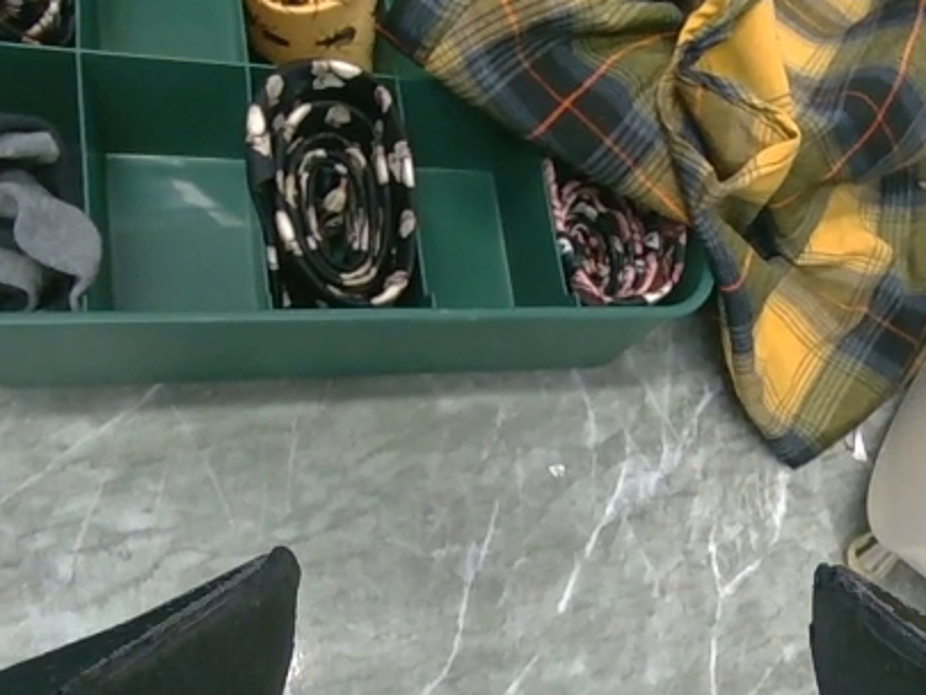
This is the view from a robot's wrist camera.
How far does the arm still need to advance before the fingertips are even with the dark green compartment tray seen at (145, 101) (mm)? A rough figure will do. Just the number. 261
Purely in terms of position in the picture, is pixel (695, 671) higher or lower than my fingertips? lower
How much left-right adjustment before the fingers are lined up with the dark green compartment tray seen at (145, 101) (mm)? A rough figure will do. left: 177
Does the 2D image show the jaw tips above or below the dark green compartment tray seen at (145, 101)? below
